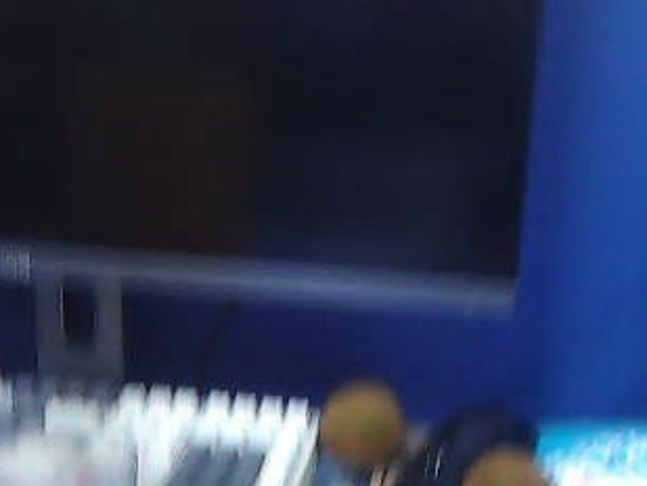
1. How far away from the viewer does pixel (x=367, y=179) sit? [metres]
0.554 metres
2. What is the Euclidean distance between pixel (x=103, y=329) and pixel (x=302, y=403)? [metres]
0.161 metres
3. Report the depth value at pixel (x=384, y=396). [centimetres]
65.8 centimetres
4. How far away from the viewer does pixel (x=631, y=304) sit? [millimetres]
670 millimetres
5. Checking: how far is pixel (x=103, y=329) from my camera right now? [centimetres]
70.6 centimetres
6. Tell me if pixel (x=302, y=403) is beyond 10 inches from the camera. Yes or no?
yes
